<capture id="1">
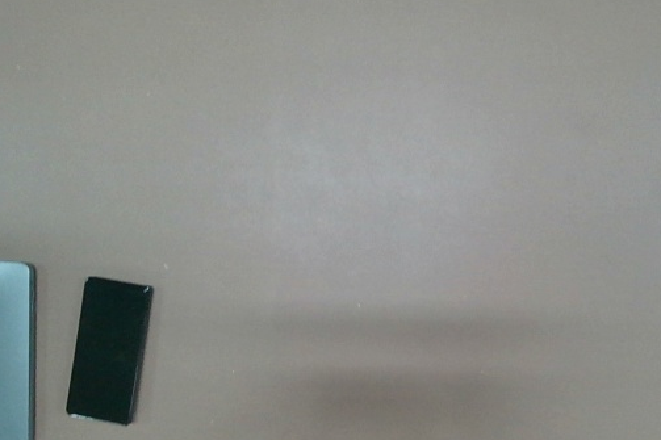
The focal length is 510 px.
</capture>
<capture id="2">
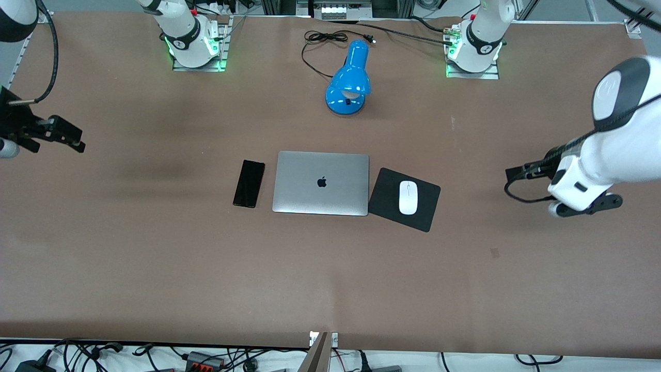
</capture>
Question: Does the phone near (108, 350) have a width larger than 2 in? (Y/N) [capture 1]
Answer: Y

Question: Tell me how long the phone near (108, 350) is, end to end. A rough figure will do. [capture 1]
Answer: 6 in

